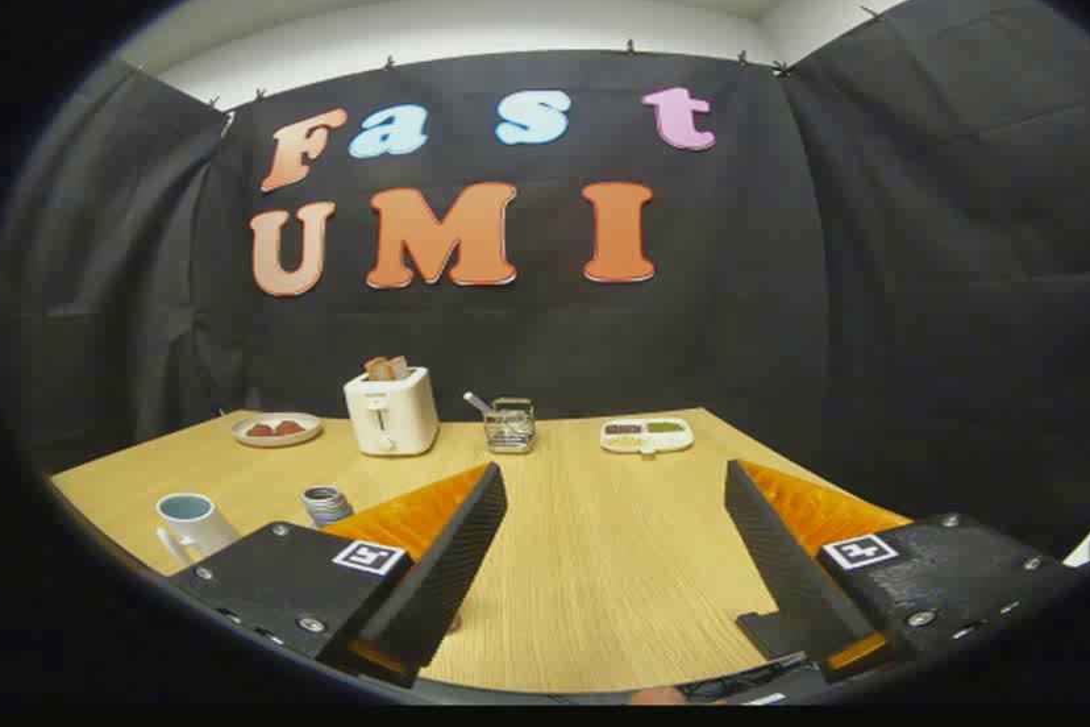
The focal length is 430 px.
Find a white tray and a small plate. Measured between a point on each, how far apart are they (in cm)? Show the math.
White tray: pixel (647, 435), depth ≈ 77.0 cm
Small plate: pixel (277, 430), depth ≈ 72.8 cm
Difference across the image ≈ 84.5 cm
Depth difference = 77.0 − 72.8 = 4.2 cm
Straight-line distance = √(difference across the image² + depth difference²) = √(84.5² + 4.2²) = 84.6 cm
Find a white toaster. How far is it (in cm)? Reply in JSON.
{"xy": [391, 410], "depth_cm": 69.0}
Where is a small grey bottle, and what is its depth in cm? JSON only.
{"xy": [325, 505], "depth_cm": 17.3}
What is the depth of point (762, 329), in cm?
102.1
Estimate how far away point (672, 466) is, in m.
0.644
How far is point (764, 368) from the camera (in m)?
1.018
